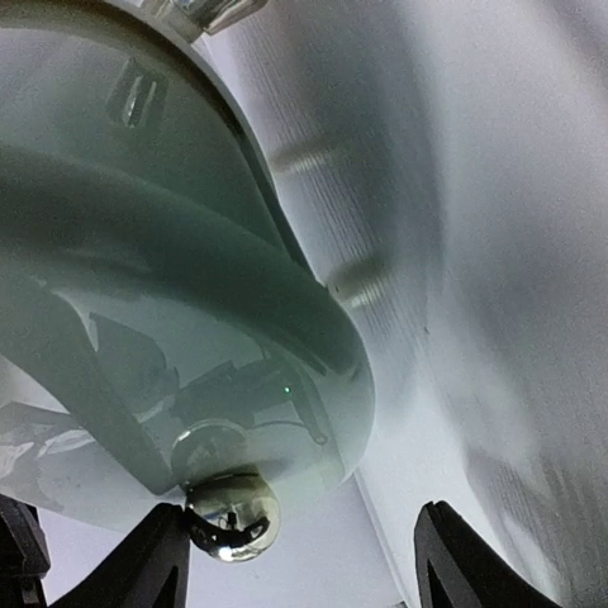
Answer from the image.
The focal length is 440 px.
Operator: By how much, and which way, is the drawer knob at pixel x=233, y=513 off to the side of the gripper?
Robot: The left-right offset of the drawer knob at pixel x=233, y=513 with respect to the end effector is 0.6in left.
